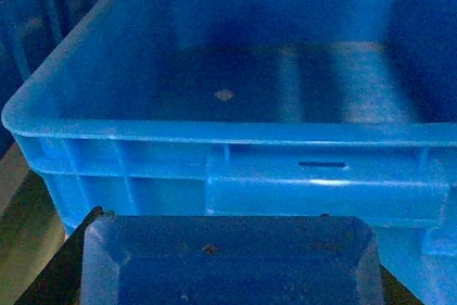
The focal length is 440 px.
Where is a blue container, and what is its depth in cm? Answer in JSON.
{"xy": [181, 291], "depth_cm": 6.0}
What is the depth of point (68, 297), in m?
0.067
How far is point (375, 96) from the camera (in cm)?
48.2
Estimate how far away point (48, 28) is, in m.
0.558
